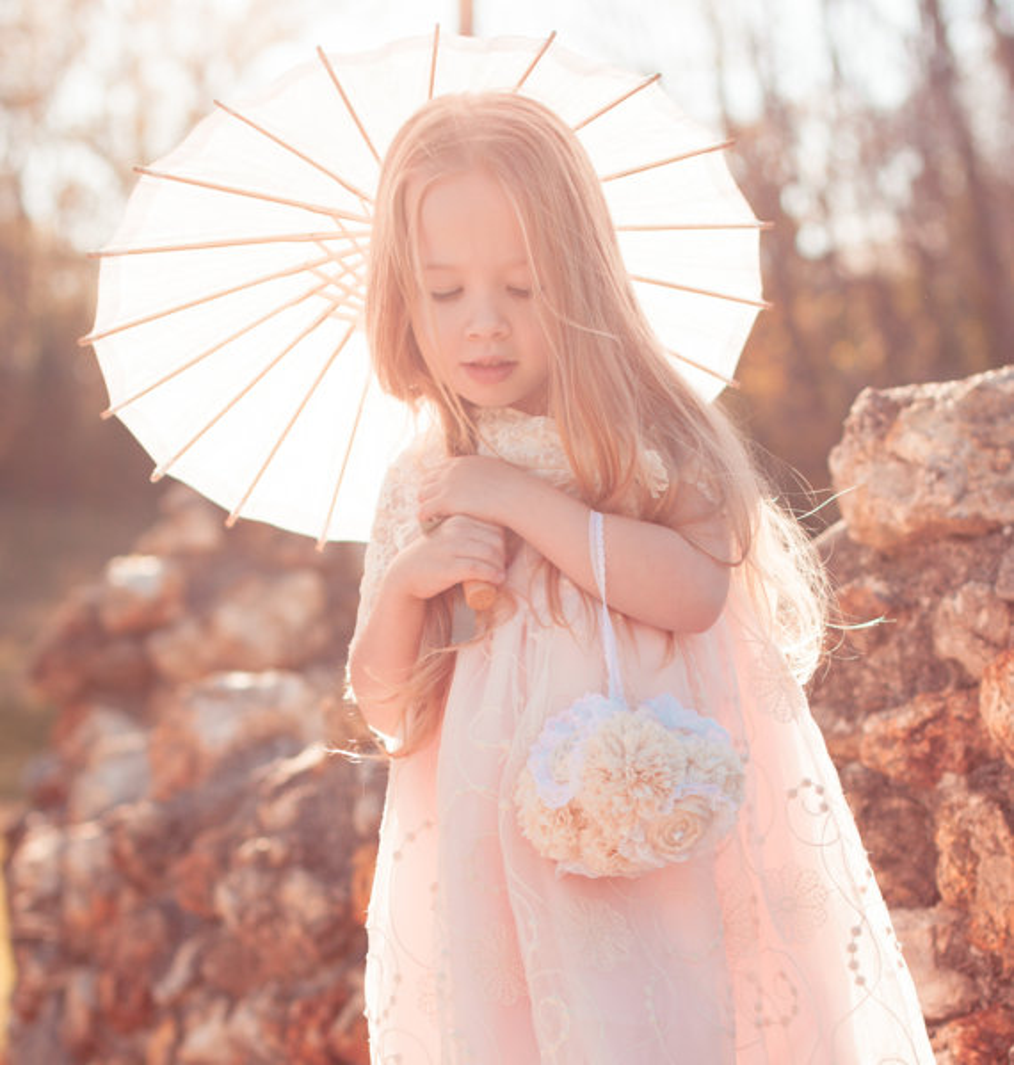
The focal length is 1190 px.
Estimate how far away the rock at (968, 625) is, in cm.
224.6
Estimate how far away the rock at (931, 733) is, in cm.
226.6
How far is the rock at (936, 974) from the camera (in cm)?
211.3
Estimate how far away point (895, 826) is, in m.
2.293
